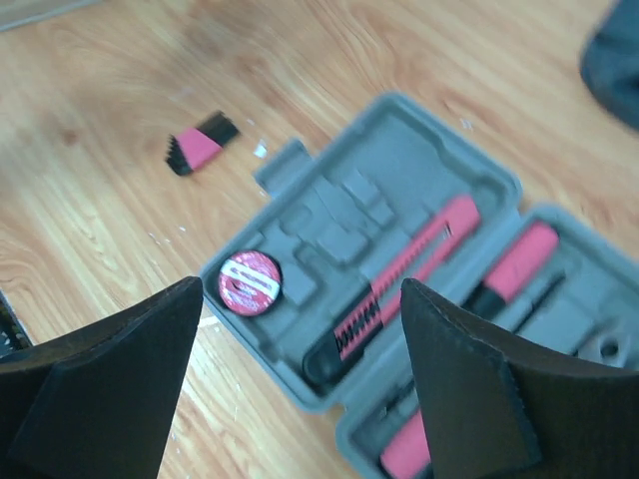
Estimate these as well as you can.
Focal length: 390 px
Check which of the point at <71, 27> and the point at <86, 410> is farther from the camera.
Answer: the point at <71, 27>
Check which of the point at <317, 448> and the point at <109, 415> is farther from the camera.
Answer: the point at <317, 448>
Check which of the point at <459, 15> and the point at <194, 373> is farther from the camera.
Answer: the point at <459, 15>
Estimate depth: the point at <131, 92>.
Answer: 341 millimetres
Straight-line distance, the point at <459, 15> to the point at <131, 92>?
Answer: 291 millimetres
